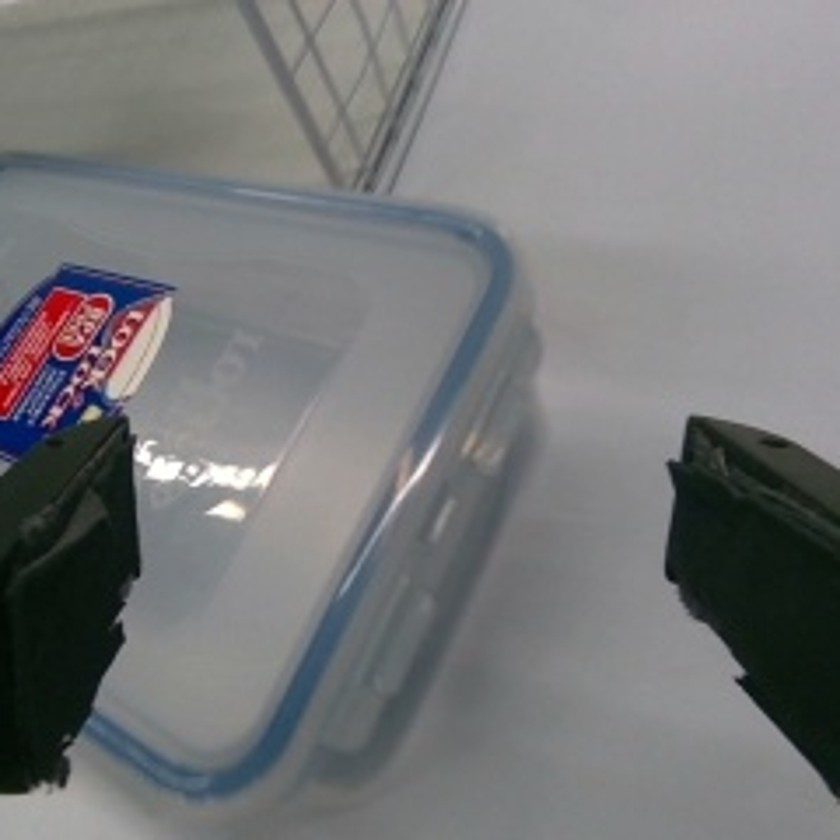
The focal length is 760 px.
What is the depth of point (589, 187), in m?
0.243
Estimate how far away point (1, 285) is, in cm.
20.3
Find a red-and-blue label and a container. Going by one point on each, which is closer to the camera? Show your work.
Red-and-blue label: at (64, 362), depth ≈ 17.6 cm
Container: at (316, 341), depth ≈ 15.4 cm
Depths: 15.4 < 17.6
Closer to the camera: container
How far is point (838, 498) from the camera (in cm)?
7.5
